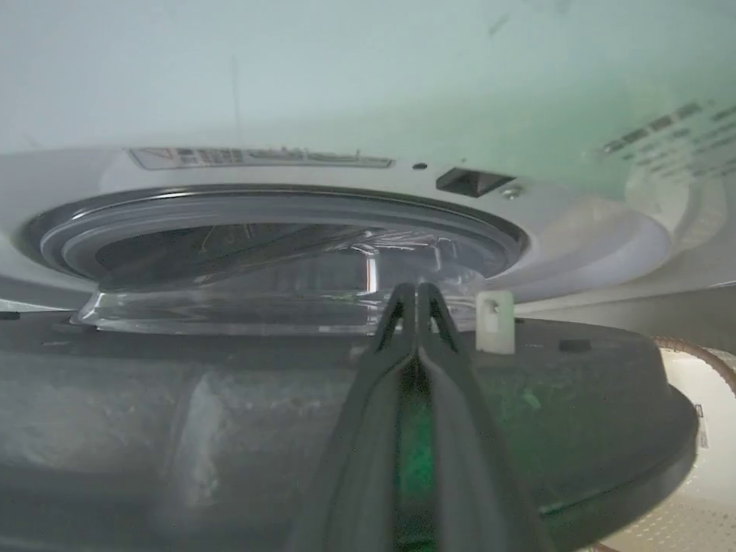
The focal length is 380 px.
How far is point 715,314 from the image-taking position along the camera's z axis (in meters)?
0.408

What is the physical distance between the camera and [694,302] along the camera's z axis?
0.422 m

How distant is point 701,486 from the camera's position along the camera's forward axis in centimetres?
40.7

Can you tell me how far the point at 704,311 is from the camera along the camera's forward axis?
0.415 meters
